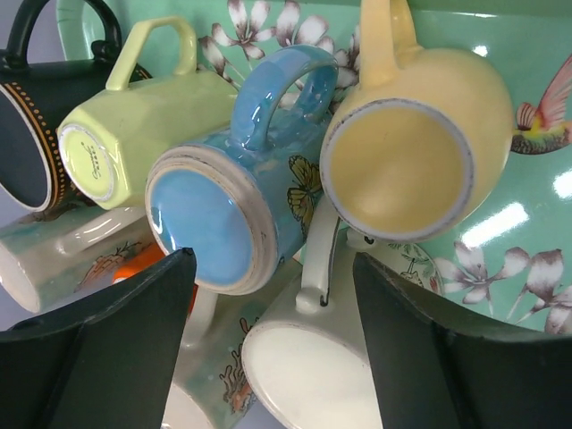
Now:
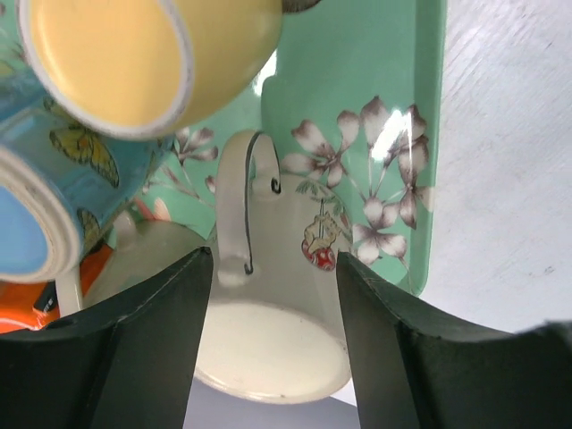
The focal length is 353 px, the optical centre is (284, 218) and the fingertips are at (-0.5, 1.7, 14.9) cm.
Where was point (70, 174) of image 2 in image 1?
[288, 229]
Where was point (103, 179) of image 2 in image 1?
[301, 235]
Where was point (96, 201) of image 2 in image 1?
[290, 251]
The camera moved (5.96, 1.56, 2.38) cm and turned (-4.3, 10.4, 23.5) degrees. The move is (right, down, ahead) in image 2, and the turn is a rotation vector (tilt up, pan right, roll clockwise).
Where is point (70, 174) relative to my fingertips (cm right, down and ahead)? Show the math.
Same point in image 1: (288, 229)
Lens distortion: small
Without the rotation = (288, 229) rotated by (4.3, -10.4, -23.5) degrees = (224, 214)
Parallax in x = 224 - 70 = 154 px
Pixels from centre = 224 - 284 = -60 px
Depth = (focal length × move right - pixels from centre × move ahead) / parallax = (353 × 5.96 - (-60) × 2.38) / 154 = (2103.88 - (-142.8)) / 154 = 2246.68 / 154 = 14.6 cm
Right of the camera = (x - centre x) × depth / focal length = (70 - 284) × 14.6 / 353 = -8.9 cm
Down from the camera = (y - centre y) × depth / focal length = (174 - 218) × 14.6 / 353 = -1.8 cm
From the fingertips = (right, down, depth) - fingertips = (-8.9, -1.8, 14.6) - (-0.5, 1.7, 14.9) = (-8.4, -3.5, -0.3) cm
Would the fingertips close on that exact spot? no
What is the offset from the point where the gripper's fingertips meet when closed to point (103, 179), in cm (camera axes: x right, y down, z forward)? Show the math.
Same point in image 1: (301, 235)
Lens distortion: small
Without the rotation = (301, 235) rotated by (4.3, -10.4, -23.5) degrees = (238, 214)
Parallax in x = 238 - 103 = 135 px
Pixels from centre = 238 - 284 = -46 px
Depth = (focal length × move right - pixels from centre × move ahead) / parallax = (353 × 5.96 - (-46) × 2.38) / 135 = (2103.88 - (-109.48)) / 135 = 2213.36 / 135 = 16.4 cm
Right of the camera = (x - centre x) × depth / focal length = (103 - 284) × 16.4 / 353 = -8.4 cm
Down from the camera = (y - centre y) × depth / focal length = (179 - 218) × 16.4 / 353 = -1.8 cm
From the fingertips = (right, down, depth) - fingertips = (-8.4, -1.8, 16.4) - (-0.5, 1.7, 14.9) = (-7.9, -3.5, 1.5) cm
Would the fingertips close on that exact spot? no
